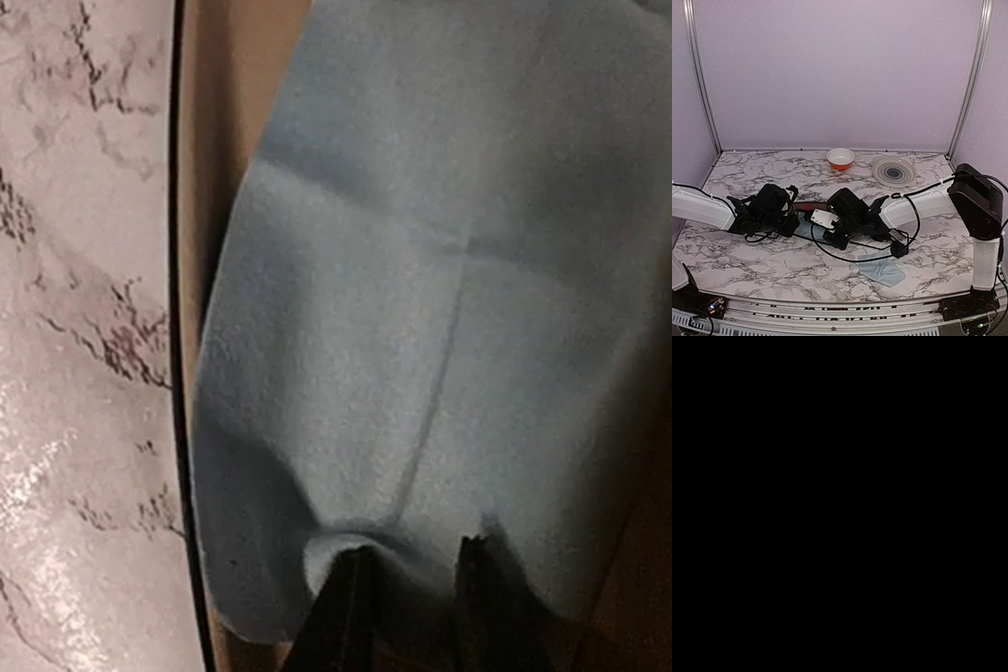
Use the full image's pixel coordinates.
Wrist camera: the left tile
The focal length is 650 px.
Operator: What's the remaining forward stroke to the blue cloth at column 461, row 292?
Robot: 29 millimeters.
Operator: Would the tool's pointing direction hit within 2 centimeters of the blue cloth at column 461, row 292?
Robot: No.
